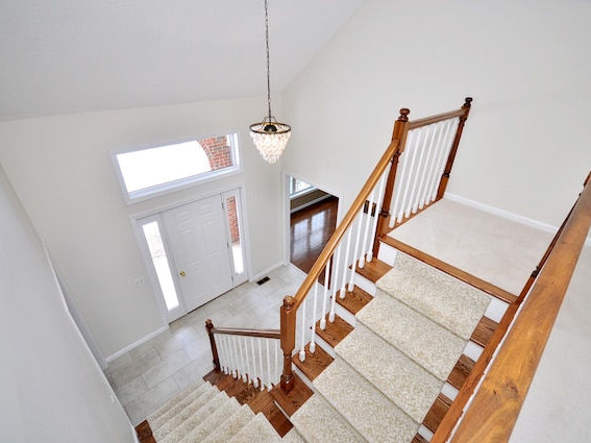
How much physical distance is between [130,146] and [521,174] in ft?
14.1

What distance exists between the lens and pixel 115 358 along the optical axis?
447cm

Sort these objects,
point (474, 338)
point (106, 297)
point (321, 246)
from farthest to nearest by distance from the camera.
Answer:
point (321, 246), point (106, 297), point (474, 338)

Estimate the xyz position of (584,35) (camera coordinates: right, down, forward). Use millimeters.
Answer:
(2156, -1384, 2172)

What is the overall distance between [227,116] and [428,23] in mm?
2771

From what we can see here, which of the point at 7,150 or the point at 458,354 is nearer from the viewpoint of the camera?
the point at 458,354

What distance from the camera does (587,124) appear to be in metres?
2.32

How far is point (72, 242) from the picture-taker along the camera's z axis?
3.63 meters

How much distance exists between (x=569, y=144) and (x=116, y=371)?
231 inches

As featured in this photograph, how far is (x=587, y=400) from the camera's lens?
5.02ft

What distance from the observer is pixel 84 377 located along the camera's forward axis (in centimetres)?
222

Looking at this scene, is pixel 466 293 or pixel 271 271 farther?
pixel 271 271

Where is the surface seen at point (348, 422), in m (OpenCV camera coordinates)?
(0.34, 1.29, 1.91)

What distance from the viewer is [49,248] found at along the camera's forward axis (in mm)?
3481

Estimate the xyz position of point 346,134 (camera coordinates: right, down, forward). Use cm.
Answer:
(71, -119, 410)

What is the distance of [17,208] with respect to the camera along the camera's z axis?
8.82 feet

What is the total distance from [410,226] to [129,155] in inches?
138

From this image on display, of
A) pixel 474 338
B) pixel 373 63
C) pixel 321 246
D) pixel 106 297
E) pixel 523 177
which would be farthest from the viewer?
pixel 321 246

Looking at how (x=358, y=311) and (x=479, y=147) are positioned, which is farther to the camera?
(x=479, y=147)

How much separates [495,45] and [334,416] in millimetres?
3281

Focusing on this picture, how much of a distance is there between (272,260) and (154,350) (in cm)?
254

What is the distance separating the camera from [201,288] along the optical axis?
17.1 feet

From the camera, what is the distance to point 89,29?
234 cm
